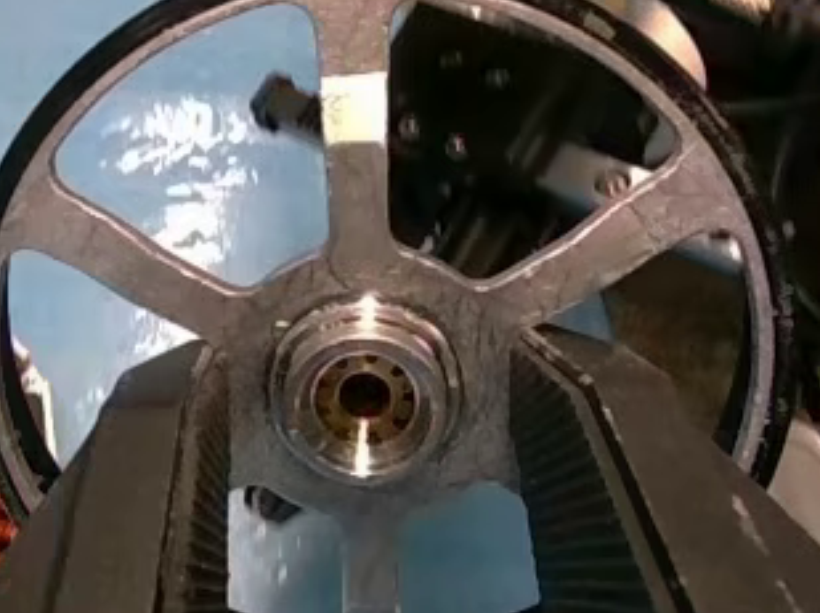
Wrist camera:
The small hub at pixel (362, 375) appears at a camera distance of 10.1 centimeters.
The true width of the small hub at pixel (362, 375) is 1.7 centimeters.
